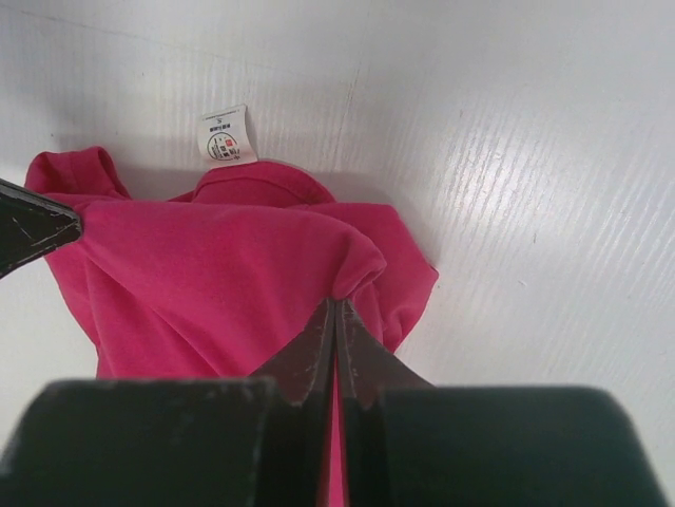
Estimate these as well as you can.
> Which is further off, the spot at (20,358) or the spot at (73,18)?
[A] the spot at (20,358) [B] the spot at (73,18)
A
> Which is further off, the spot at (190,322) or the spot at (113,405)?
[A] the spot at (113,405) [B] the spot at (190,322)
B
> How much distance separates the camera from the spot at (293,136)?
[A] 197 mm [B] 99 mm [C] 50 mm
A
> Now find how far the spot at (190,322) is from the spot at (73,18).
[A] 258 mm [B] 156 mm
B
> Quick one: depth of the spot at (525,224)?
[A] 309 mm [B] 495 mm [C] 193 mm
C
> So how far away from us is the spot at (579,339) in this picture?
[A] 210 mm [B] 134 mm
A
